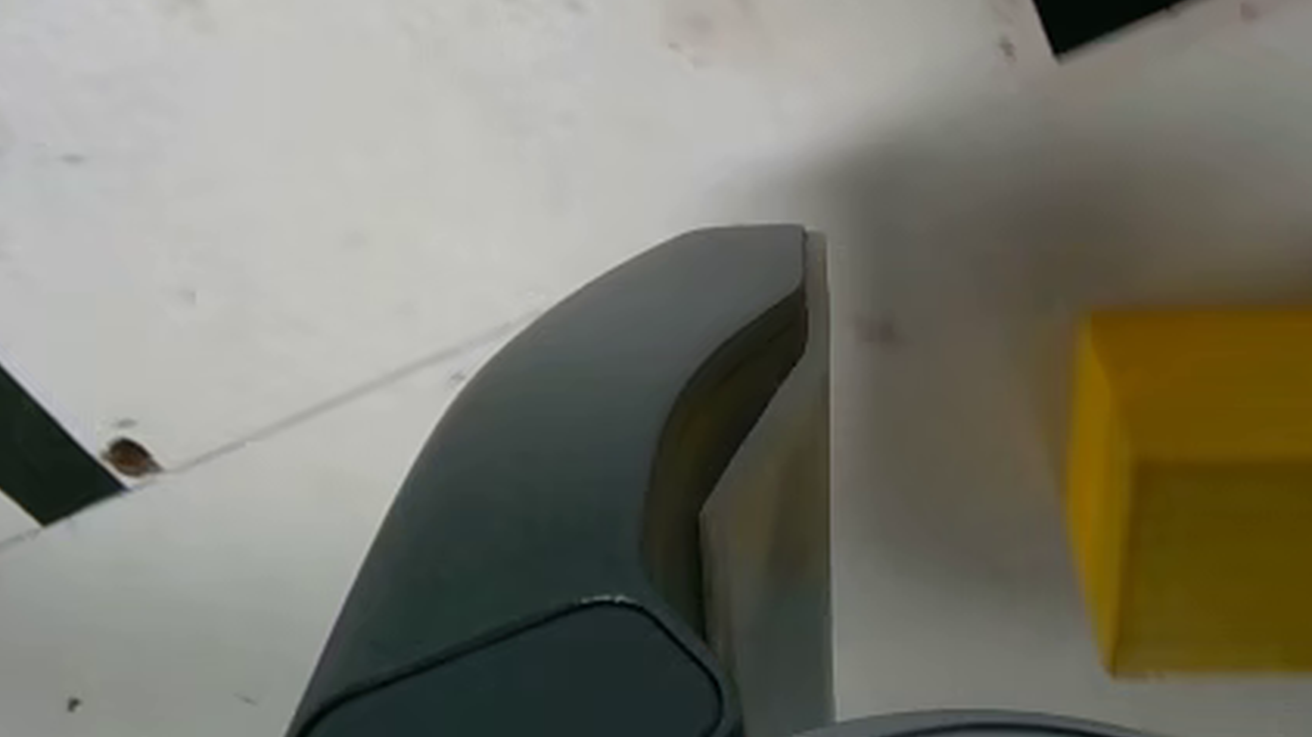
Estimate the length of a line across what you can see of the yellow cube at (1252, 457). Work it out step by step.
Real span ≈ 5.4 cm
Endpoints: (1252, 306), (1252, 673)
Apparent span = 673 − 306 = 367 px
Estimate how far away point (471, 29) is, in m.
0.164
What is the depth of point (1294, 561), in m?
0.160
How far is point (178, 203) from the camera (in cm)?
17.8
